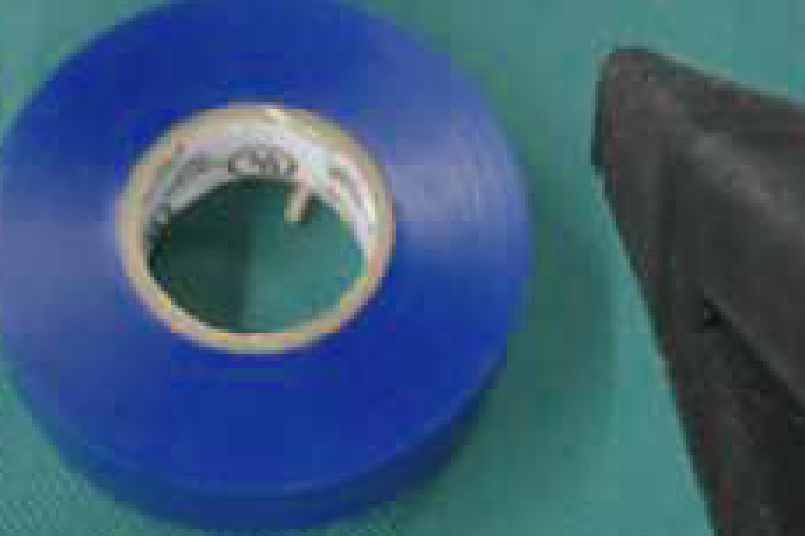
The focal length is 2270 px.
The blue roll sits 0.291 m from the camera.
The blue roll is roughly 0.073 m across.
